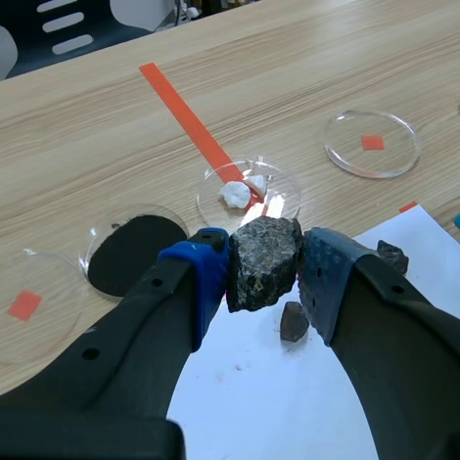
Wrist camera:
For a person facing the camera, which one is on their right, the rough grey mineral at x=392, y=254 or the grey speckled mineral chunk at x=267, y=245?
The grey speckled mineral chunk

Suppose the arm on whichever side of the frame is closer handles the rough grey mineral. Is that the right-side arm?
Yes

